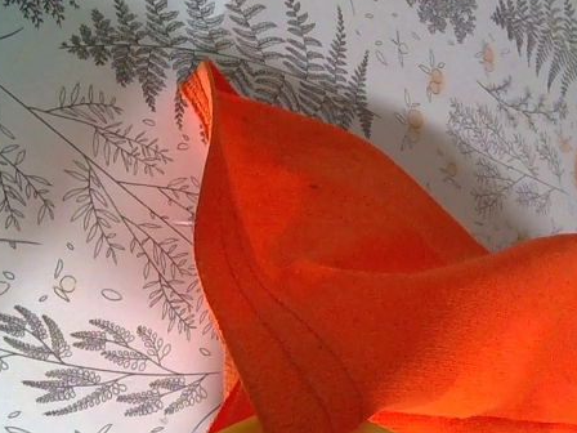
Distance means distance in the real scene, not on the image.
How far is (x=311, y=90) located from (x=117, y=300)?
140 millimetres

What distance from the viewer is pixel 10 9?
18.4 centimetres

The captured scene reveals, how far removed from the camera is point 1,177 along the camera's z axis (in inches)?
6.98

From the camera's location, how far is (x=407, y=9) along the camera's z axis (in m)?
0.31

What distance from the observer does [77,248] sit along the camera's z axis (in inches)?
7.45

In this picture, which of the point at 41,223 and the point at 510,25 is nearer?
the point at 41,223

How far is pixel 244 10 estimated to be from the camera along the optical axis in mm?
240

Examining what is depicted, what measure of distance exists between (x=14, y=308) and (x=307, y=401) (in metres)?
0.14

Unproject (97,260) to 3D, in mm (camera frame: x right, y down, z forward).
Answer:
(-74, 17, 193)

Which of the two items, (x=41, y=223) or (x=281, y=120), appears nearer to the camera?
(x=41, y=223)

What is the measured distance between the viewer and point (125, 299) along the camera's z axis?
19.7 centimetres

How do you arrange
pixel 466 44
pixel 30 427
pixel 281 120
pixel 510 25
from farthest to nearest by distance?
1. pixel 510 25
2. pixel 466 44
3. pixel 281 120
4. pixel 30 427

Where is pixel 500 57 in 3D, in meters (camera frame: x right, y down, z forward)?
(0.150, -0.112, 0.358)

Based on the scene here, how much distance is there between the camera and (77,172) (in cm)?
19.2

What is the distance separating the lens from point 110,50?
20.3 centimetres

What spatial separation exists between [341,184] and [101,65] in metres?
0.11

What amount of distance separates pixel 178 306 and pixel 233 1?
0.14m

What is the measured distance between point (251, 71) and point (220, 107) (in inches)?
1.40

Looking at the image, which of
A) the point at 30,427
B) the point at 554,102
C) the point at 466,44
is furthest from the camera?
the point at 554,102

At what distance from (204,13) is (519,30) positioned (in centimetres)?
25.9

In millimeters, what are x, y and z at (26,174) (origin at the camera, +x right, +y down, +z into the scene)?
(-94, -15, 182)

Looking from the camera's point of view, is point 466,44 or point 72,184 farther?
point 466,44

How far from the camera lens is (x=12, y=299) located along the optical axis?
17.5 centimetres
